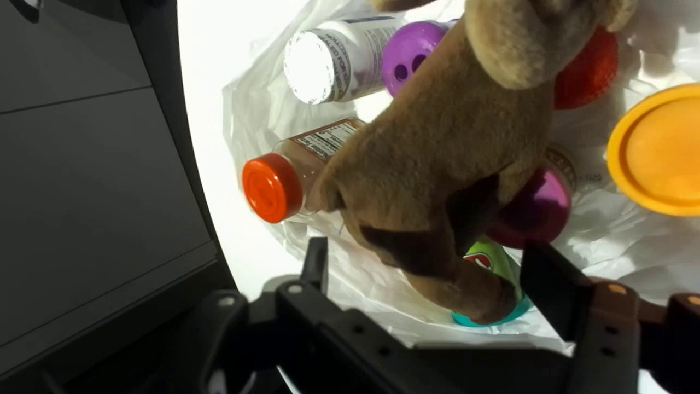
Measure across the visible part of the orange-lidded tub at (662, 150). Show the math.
Physical size ≈ 4.6 cm
Edges: (652, 94), (652, 210)
Apparent size = 210 - 94 = 116 px
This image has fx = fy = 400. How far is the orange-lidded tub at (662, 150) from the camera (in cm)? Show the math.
Depth = focal length · physical size / apparent size = 400 · 4.6 / 116 = 15.9 cm
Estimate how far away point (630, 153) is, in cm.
16.6
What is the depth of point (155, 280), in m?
2.321
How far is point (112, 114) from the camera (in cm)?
200.4
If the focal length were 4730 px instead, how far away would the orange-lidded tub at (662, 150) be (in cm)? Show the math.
Depth = focal length · physical size / apparent size = 4730 · 4.6 / 116 = 187.6 cm
